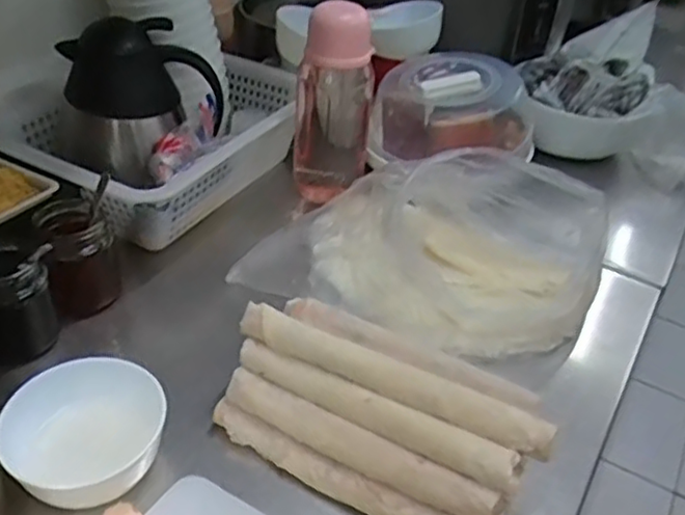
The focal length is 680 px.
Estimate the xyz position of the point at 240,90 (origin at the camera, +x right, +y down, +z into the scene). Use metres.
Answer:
(-0.130, -0.212, 0.862)

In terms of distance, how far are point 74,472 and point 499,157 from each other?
444mm

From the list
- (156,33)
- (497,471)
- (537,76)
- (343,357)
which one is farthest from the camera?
(537,76)

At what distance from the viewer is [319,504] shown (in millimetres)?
469

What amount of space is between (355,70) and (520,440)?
0.405m

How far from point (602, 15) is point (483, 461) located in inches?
46.20

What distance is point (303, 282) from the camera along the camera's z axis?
592 mm

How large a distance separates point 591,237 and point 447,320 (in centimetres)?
17.3

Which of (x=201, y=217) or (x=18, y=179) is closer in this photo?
(x=18, y=179)

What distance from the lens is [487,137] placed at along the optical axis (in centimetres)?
79.4

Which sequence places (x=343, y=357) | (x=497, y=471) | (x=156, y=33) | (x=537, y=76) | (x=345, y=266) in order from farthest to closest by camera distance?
(x=537, y=76)
(x=156, y=33)
(x=345, y=266)
(x=343, y=357)
(x=497, y=471)

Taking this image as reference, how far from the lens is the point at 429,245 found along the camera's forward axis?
2.183 feet

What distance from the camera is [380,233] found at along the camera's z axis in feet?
1.976

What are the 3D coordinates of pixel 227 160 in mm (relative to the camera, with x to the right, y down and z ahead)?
(-117, -99, 694)

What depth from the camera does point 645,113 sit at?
0.834 metres

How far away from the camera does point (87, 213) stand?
23.55 inches

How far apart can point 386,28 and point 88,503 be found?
0.695m

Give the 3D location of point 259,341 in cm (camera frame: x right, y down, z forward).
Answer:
(-6.1, 6.2, 50.1)

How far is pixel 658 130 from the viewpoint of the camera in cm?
85.6

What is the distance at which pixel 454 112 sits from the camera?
782 mm

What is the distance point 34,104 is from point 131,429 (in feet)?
1.614

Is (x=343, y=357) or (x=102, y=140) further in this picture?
(x=102, y=140)

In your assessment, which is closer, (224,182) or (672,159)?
(224,182)
